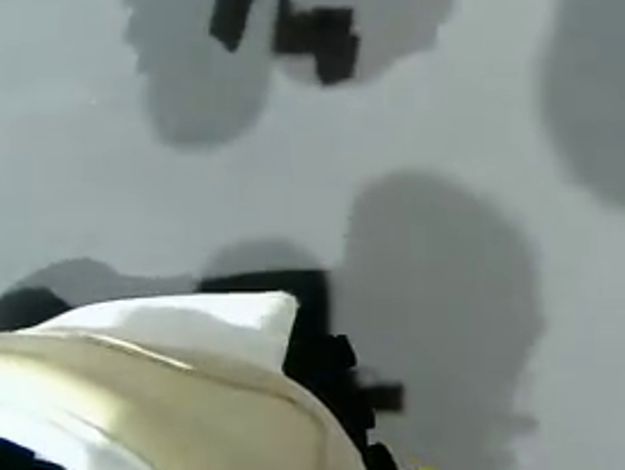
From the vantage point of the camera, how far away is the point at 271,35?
0.879 feet

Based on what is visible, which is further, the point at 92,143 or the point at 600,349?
the point at 92,143

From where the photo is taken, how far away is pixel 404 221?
258 millimetres

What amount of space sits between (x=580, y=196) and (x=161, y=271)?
9.63 inches

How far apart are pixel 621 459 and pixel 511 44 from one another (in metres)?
0.272

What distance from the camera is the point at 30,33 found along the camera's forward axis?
0.928 feet

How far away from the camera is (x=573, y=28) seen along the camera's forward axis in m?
0.255

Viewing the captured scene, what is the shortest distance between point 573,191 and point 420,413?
0.514 ft

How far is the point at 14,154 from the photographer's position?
279 mm

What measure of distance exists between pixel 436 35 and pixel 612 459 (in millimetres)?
286

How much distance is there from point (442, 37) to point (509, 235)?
12.1cm

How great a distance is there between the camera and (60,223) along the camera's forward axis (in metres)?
0.273

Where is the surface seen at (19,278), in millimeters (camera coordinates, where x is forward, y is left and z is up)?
(274, 193, -21)

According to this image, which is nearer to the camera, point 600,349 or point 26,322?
point 600,349

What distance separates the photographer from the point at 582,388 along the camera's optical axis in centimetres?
24.5

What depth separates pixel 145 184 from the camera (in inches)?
10.62

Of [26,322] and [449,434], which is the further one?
[26,322]

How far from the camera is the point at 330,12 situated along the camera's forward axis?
0.266 meters

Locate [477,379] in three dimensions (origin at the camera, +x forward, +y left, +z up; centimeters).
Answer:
(25.1, -9.1, -8.0)

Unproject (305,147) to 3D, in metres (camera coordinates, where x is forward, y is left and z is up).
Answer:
(0.263, 0.005, 0.048)

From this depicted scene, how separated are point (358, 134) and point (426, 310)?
0.103 metres
